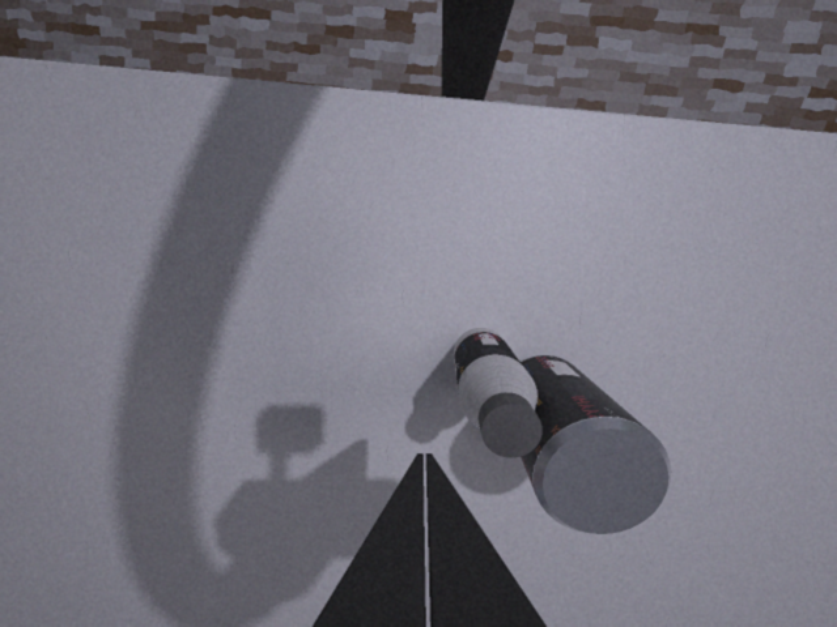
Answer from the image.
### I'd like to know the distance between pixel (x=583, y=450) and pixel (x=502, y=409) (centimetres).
5.5

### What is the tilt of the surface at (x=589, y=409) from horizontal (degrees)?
90

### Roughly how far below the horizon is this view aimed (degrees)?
78

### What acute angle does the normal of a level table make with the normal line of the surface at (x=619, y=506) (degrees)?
0

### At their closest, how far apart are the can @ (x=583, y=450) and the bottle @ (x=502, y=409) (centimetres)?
0.4

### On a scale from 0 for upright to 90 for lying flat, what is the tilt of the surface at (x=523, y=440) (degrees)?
90

